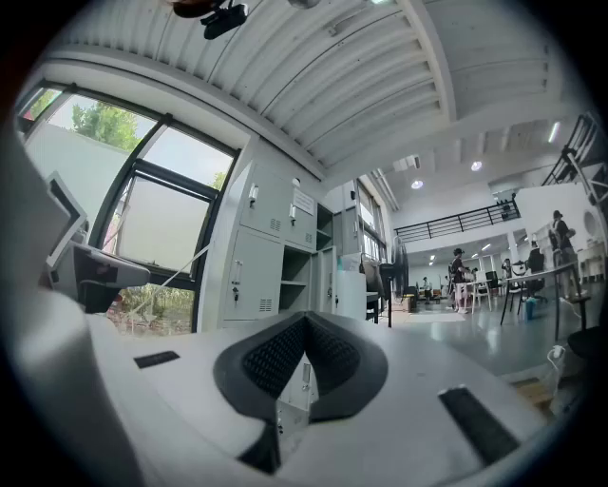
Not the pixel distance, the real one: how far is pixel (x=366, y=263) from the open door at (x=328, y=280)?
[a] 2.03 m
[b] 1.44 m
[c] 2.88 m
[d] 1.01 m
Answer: [a] 2.03 m
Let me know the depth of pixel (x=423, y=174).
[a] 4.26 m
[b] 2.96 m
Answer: [a] 4.26 m
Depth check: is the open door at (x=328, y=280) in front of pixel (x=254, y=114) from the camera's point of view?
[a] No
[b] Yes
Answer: [b] Yes
